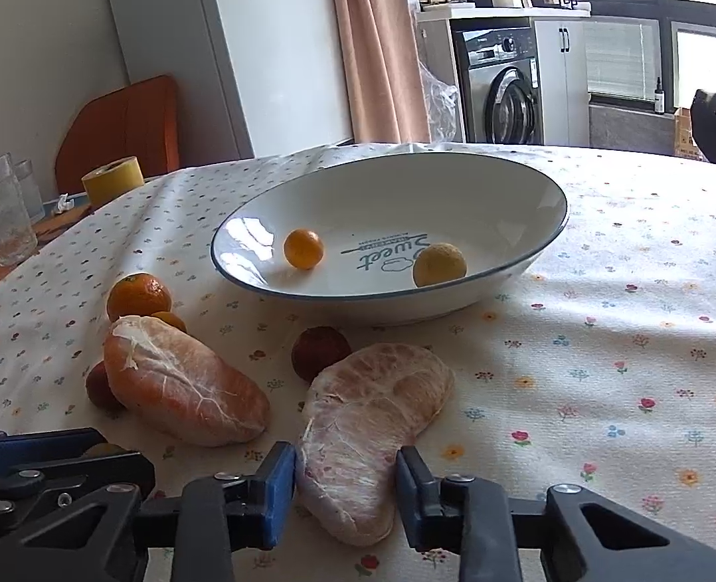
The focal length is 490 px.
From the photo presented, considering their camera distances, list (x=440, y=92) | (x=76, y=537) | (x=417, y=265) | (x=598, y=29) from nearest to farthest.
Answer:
(x=76, y=537), (x=417, y=265), (x=440, y=92), (x=598, y=29)

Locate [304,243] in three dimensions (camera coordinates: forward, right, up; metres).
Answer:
(0.291, -0.031, 0.028)

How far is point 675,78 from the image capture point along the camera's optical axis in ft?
6.760

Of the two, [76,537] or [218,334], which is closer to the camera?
[76,537]

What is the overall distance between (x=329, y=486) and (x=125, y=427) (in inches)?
5.11

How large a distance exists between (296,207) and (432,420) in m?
0.208

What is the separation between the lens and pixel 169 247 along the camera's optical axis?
39.1 centimetres

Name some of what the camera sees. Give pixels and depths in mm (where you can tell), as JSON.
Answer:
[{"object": "peeled segment", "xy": [372, 422], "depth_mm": 151}, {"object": "bowl", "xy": [533, 230]}]

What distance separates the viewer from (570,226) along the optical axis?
310mm

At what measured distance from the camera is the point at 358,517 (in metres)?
0.121

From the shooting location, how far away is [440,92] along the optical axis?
1.429 meters

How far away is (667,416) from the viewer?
0.525ft

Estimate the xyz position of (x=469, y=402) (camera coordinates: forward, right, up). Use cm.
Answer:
(19.0, 4.5, -4.4)

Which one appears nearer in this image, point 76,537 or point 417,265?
point 76,537

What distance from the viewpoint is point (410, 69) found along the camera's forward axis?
1.271m

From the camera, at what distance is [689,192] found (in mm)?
335

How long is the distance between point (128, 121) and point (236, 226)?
1.081 meters

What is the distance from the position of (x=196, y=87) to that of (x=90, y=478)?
1.139m
